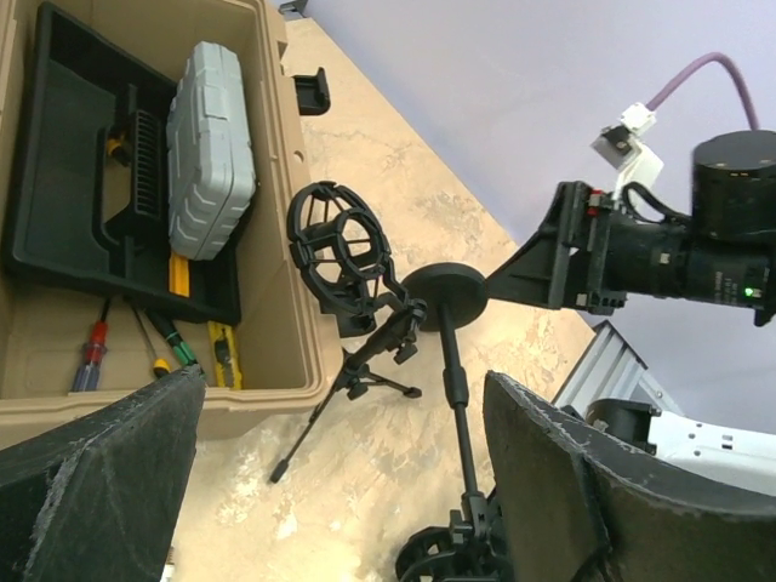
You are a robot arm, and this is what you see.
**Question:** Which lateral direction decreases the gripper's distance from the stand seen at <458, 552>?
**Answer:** right

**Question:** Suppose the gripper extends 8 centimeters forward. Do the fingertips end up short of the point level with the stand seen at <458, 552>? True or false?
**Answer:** false

